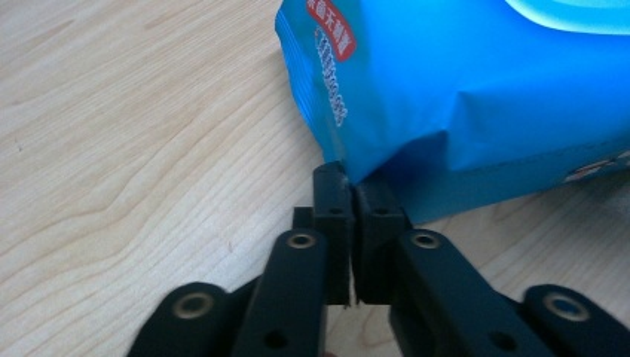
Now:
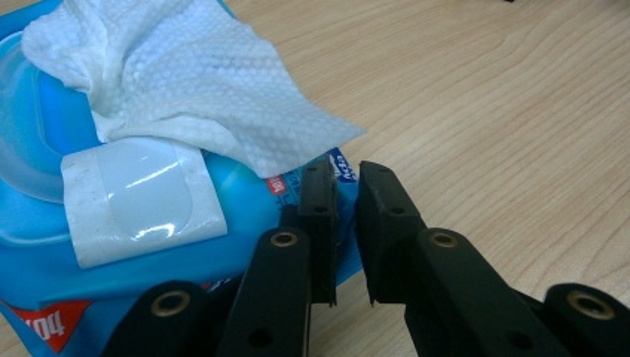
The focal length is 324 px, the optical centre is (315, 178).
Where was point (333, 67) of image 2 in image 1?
[231, 29]
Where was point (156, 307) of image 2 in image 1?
on the gripper
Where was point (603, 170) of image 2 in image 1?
hidden
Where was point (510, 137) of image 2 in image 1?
hidden
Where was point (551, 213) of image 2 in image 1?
hidden
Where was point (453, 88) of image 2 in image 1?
hidden
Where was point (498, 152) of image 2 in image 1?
hidden
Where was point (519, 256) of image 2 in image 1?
hidden
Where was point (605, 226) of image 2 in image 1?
hidden
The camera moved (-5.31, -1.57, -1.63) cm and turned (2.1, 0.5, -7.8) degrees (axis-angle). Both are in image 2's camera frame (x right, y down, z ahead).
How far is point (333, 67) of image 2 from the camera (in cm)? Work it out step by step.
Same point in image 1: (231, 29)
Lens distortion: small
Without the rotation = (231, 29) rotated by (-2.1, -0.5, 7.8) degrees = (249, 33)
Disparity in x = 249 − 333 = -84 px
Pixels from centre = 249 − 315 = -66 px
Depth = (focal length × move right − pixels from centre × move ahead) ÷ disparity = (324 × (-5.31) − (-66) × (-1.63)) ÷ (-84) = (-1720.44 − 107.58) ÷ (-84) = -1828.02 ÷ (-84) = 21.8 cm
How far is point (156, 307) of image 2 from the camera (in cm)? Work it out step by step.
Same point in image 1: it moves with the camera, so can't triangulate
Depth ≈ 5.7 cm
